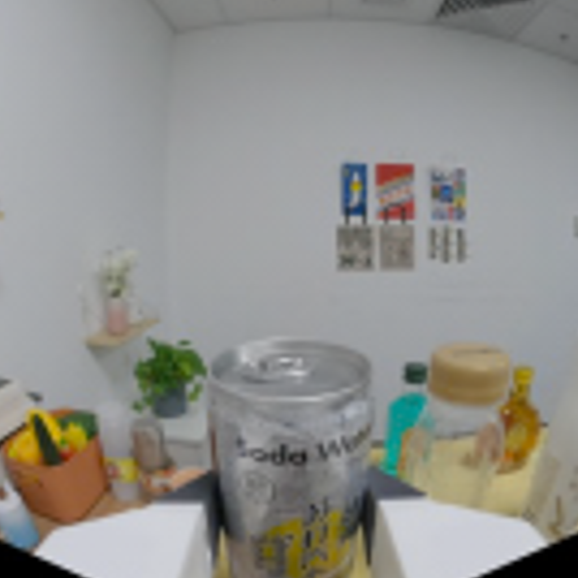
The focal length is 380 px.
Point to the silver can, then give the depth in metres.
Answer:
(295,476), 0.089 metres

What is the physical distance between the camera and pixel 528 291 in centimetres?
188.2

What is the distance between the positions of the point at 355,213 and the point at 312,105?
63.1cm

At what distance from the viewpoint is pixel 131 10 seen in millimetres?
1284

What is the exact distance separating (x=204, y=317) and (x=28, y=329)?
117.3 centimetres

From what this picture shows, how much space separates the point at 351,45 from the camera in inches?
70.11

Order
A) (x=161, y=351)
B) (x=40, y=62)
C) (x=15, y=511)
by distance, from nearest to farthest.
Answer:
(x=15, y=511), (x=40, y=62), (x=161, y=351)

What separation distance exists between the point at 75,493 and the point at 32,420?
0.173 meters

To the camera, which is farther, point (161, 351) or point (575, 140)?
point (575, 140)

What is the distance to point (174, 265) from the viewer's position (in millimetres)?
2021

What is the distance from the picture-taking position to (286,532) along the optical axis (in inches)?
3.58

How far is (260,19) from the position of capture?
5.802ft

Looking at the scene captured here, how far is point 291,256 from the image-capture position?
196.6cm

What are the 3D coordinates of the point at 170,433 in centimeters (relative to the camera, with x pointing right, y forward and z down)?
(-42.5, 124.5, 52.3)

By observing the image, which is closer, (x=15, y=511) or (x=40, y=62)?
(x=15, y=511)

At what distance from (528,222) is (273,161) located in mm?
1488

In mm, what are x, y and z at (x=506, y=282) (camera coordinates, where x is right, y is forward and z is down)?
(1236, 1887, -35)

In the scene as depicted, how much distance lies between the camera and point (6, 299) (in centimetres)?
82.4
